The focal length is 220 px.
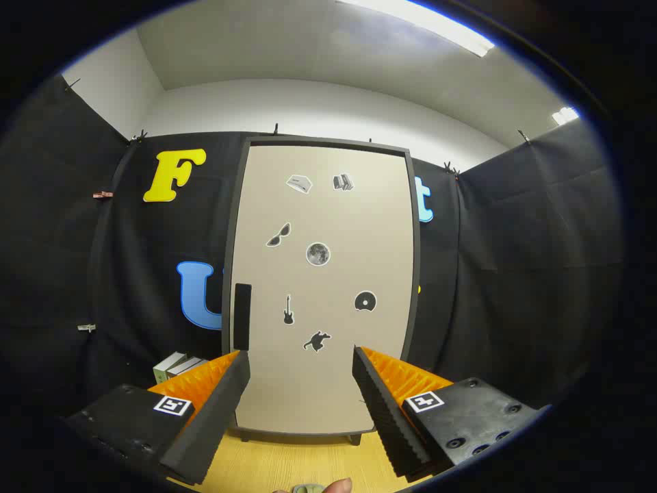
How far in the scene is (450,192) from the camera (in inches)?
47.97

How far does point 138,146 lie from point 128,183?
317mm

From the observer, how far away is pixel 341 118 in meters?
1.270

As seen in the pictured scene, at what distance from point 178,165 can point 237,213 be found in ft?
2.780

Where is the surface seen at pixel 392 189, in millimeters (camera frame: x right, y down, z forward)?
(139, -139, 453)

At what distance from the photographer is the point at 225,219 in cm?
89.3

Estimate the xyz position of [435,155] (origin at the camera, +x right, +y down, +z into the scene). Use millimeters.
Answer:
(814, -774, 1403)

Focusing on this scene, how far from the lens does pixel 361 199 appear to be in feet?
1.448

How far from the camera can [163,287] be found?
0.776 metres

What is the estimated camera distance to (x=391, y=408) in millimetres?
74

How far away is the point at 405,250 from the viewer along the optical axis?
0.436 m

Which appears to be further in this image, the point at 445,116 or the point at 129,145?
the point at 445,116

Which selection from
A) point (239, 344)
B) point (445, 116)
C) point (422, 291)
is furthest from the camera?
point (445, 116)

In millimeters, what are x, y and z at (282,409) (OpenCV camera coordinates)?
(-88, 414, 364)

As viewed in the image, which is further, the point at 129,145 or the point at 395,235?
the point at 129,145

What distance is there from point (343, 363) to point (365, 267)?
0.225m

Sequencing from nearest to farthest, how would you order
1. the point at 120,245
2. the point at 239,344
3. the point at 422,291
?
the point at 239,344 → the point at 120,245 → the point at 422,291

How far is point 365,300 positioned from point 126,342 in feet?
3.803

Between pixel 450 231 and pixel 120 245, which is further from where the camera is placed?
pixel 450 231

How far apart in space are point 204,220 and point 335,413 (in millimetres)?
949

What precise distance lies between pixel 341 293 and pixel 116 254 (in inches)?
43.18

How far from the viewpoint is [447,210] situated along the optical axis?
1194mm

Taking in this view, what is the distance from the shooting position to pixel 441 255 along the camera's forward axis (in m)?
1.137
